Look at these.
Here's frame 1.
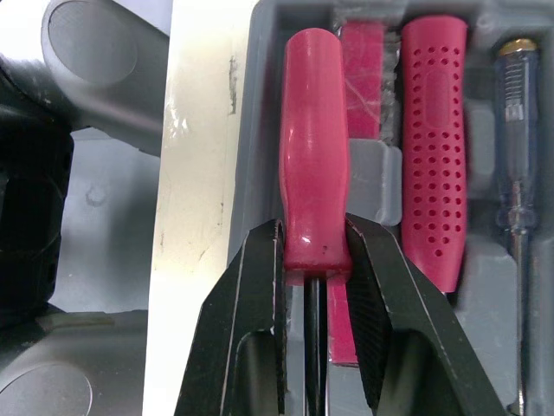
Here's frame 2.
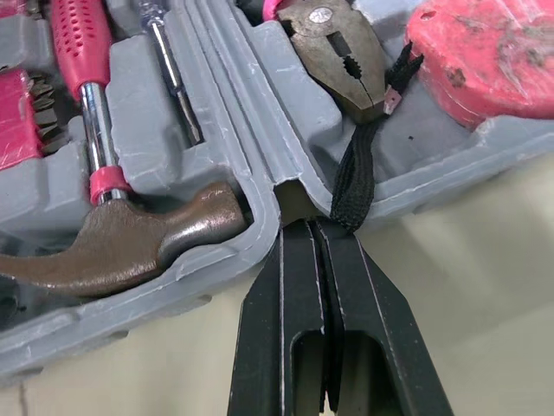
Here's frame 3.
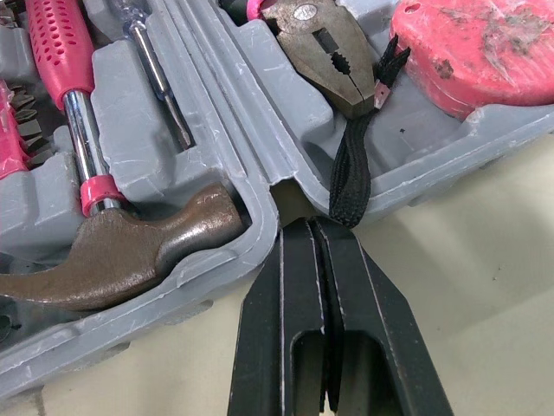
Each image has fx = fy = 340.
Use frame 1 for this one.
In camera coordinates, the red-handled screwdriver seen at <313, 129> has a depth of 91 millimetres.
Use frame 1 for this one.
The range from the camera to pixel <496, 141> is 127 millimetres.
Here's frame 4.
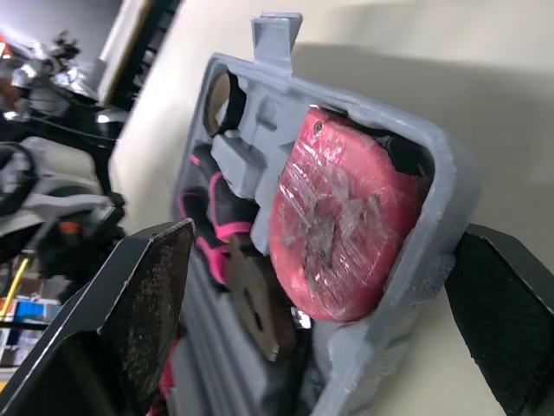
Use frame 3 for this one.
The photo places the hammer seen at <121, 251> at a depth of 87 millimetres.
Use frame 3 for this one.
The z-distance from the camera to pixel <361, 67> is 107 millimetres.
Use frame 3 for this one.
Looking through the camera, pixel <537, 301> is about 101 millimetres away.
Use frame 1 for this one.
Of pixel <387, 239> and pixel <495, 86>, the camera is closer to pixel <387, 239>.
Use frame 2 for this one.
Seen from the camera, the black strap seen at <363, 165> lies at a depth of 89 millimetres.
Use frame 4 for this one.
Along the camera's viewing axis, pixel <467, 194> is 69 millimetres out.
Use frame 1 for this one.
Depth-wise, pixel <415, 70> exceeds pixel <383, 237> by 45 millimetres.
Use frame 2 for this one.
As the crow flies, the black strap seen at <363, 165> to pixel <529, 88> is 48 millimetres.
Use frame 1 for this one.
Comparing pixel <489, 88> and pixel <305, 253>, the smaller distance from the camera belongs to pixel <305, 253>.
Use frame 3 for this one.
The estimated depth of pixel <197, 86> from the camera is 106 millimetres.
